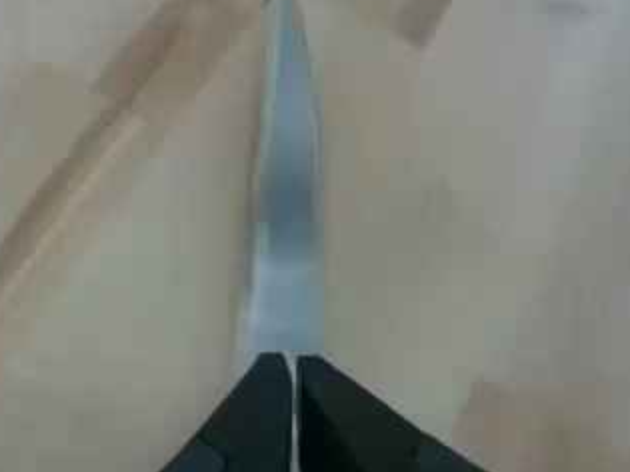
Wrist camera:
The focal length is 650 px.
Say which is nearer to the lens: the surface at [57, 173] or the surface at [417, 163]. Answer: surface at [57, 173]
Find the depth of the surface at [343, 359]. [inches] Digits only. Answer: 5.5
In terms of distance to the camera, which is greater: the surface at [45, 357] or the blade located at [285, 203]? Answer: blade located at [285, 203]
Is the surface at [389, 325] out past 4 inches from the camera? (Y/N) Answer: Y.
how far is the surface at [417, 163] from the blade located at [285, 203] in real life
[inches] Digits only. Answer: 1.5
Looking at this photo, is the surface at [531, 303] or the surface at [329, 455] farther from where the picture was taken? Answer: surface at [531, 303]
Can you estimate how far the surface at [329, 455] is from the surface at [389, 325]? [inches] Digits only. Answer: 2.7
